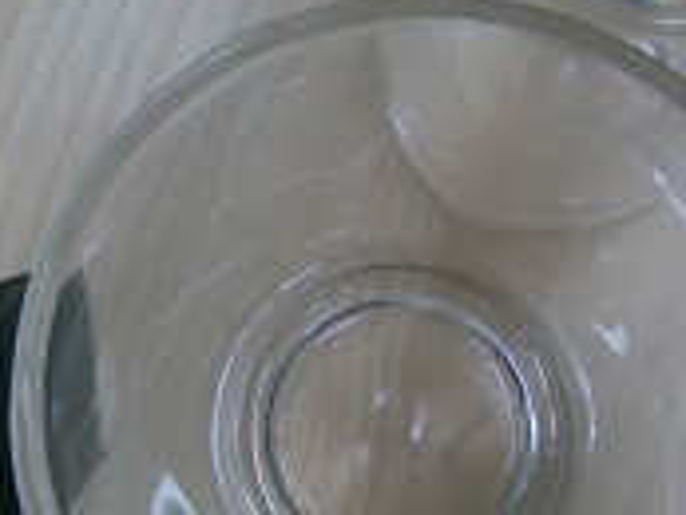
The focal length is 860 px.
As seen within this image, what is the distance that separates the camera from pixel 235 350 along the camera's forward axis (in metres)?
0.146

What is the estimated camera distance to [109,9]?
181mm

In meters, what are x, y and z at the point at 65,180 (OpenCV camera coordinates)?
(-0.056, -0.015, 0.172)

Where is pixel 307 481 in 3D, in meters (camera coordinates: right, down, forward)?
(-0.006, 0.040, 0.151)

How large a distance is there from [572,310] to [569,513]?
3.4 centimetres

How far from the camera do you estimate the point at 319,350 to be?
0.521 feet

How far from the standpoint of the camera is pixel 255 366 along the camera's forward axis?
0.498 ft

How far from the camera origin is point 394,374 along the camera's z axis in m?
0.157

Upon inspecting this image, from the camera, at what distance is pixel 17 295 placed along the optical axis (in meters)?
0.088

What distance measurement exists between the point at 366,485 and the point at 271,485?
0.055 feet

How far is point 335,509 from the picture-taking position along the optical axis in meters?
0.149

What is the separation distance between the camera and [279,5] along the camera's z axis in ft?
0.587

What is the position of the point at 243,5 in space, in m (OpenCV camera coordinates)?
(-0.021, -0.052, 0.179)

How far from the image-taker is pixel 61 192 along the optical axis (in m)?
0.171
